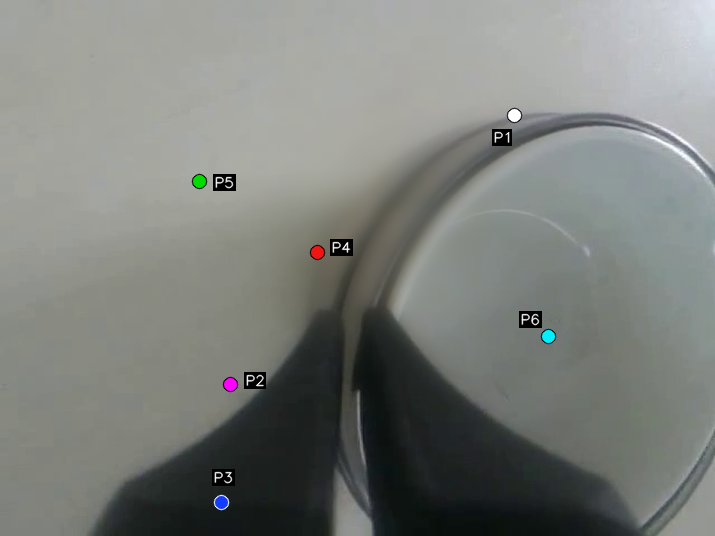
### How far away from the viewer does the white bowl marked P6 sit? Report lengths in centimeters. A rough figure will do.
22 centimeters.

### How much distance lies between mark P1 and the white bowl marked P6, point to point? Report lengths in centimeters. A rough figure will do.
9 centimeters.

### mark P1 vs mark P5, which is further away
Mark P1.

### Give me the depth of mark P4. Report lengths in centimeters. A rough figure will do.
21 centimeters.

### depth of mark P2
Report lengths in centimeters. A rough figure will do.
20 centimeters.

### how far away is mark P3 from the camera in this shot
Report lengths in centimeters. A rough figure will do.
5 centimeters.

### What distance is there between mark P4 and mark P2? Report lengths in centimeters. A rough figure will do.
6 centimeters.

